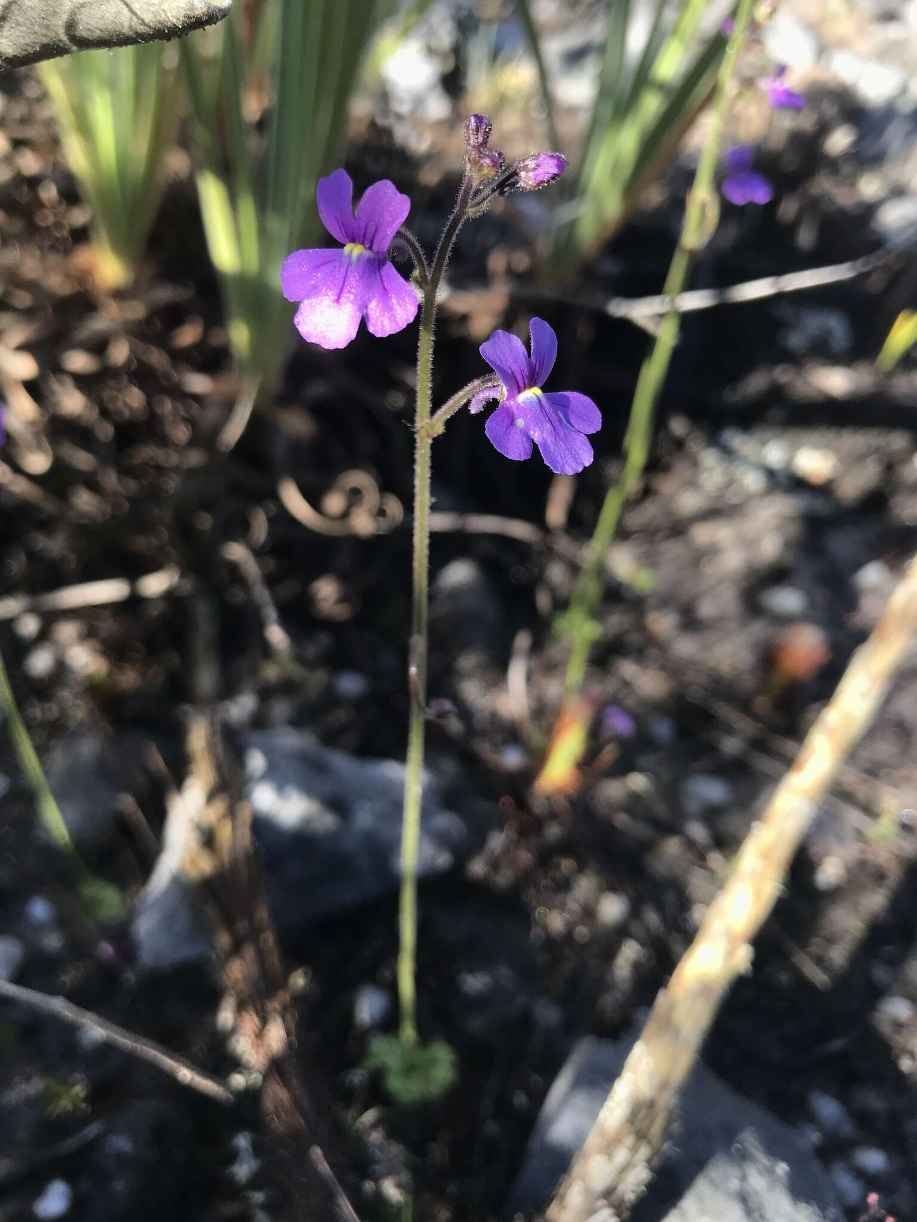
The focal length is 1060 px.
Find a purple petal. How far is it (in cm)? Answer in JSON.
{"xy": [337, 299], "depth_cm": 11.8}
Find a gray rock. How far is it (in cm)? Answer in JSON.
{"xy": [304, 842], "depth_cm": 19.5}
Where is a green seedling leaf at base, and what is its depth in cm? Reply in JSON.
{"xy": [412, 1068], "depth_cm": 17.4}
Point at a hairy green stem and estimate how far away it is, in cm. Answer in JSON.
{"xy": [422, 635], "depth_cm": 13.6}
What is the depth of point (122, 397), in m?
0.236
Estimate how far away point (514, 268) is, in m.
0.261
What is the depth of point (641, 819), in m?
0.215
